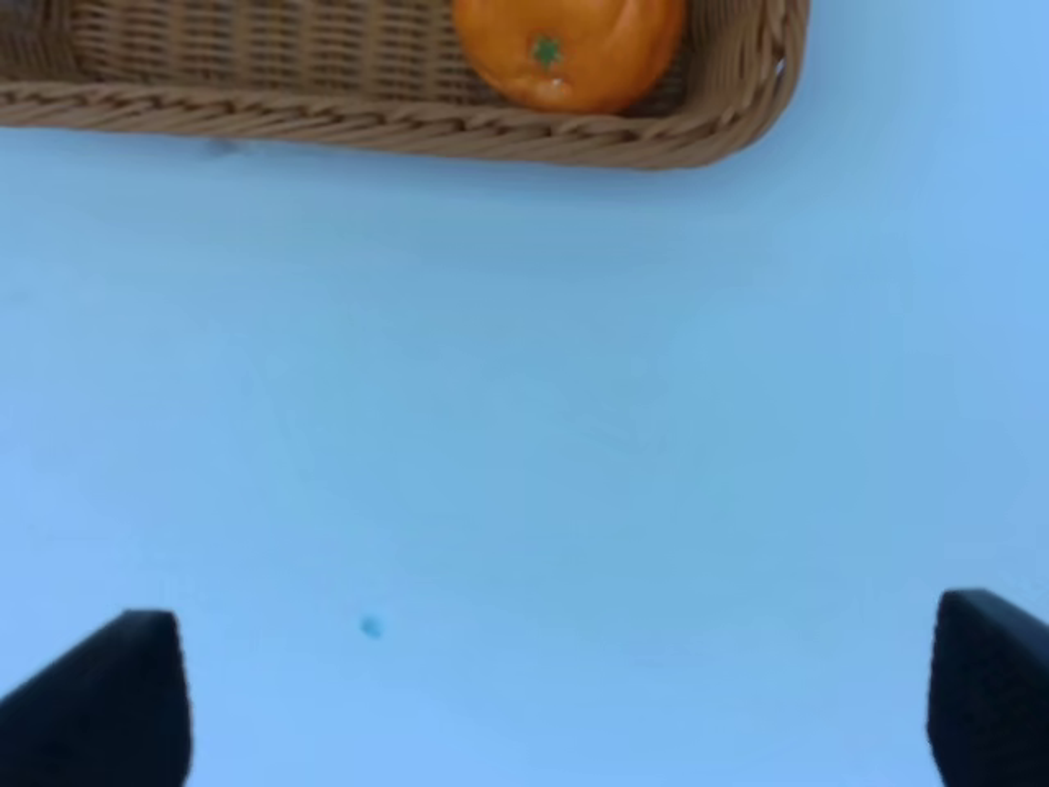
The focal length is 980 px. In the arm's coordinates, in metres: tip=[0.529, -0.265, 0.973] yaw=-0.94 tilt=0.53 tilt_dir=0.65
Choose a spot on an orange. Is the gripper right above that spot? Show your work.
Orange: pixel (564, 40)
Where the gripper would land: (542, 576)
Offset right in the image: about 0.009 m
Offset up in the image: about 0.180 m
Image right, in the arm's axes = (cos(yaw), sin(yaw)) = (cos(-0.94), sin(-0.94)) = (0.590, -0.808)
Image up, in the arm's axes = (-sin(yaw), cos(yaw)) = (0.808, 0.590)
Move = offset right * image right + offset up * image up = 0.009 * (0.590, -0.808) + 0.180 * (0.808, 0.590) = (0.151, 0.099) m
Goal = tip + move = (0.529, -0.265) + (0.151, 0.099) = (0.680, -0.166) m
Length of the move = sqrt(0.151^2 + 0.099^2) = 0.181 m
Lined up (within 0.02 m)? 0.181 >= 0.02, so no
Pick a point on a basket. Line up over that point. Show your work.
Basket: pixel (410, 131)
Where the gripper would land: (542, 576)
Offset right in the image: about -0.043 m
Offset up in the image: about 0.149 m
Image right, in the arm's axes = (cos(yaw), sin(yaw)) = (cos(-0.94), sin(-0.94)) = (0.590, -0.808)
Image up, in the arm's axes = (-sin(yaw), cos(yaw)) = (0.808, 0.590)
Move = offset right * image right + offset up * image up = -0.043 * (0.590, -0.808) + 0.149 * (0.808, 0.590) = (0.095, 0.123) m
Goal = tip + move = (0.529, -0.265) + (0.095, 0.123) = (0.624, -0.142) m
Length of the move = sqrt(0.095^2 + 0.123^2) = 0.155 m
Already lined up (within 0.02 m)? 0.155 >= 0.02, so no
